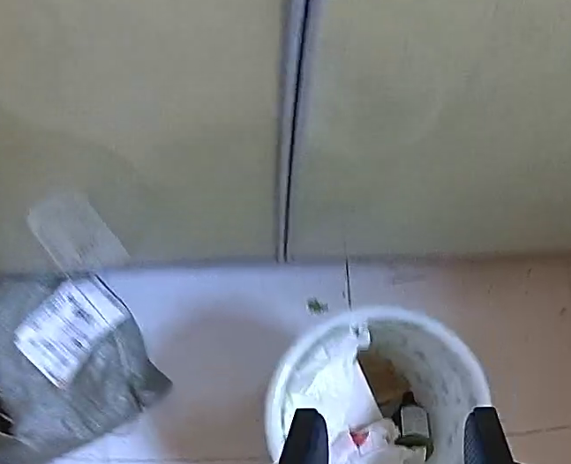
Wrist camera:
<question>Tell me how far into the scene pixel (287, 371) sits, measured from the camera.
a) 10 inches
b) 16 inches
c) 6 inches</question>
<answer>b</answer>
<question>Guess how far pixel (91, 183) is from the lens.
a) 7 inches
b) 15 inches
c) 71 inches
d) 33 inches</question>
<answer>b</answer>
<question>how far away is pixel (373, 299) from the camera in this shot
a) 23 inches
b) 14 inches</question>
<answer>a</answer>
<question>What is the depth value of pixel (151, 303)?
a) 38 inches
b) 23 inches
c) 14 inches</question>
<answer>b</answer>
<question>camera to pixel (271, 273) longer than camera to pixel (477, 160)?
a) Yes
b) No</question>
<answer>a</answer>
<question>From where this photo was taken, how far away is pixel (386, 179)?
a) 9 inches
b) 16 inches</question>
<answer>b</answer>
